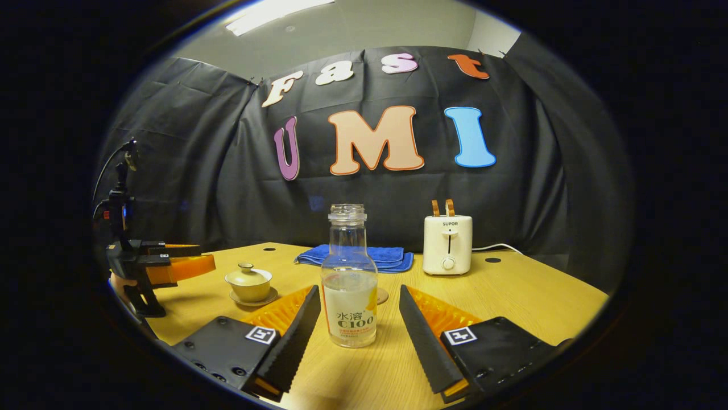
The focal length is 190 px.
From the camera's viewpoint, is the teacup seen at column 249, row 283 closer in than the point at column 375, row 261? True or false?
True
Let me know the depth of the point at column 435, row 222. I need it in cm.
40.3cm
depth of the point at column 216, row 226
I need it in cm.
88.0cm
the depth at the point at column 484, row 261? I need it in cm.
45.4cm
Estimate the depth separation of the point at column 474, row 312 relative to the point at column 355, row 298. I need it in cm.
6.0cm
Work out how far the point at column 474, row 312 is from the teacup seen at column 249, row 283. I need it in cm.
36.9cm
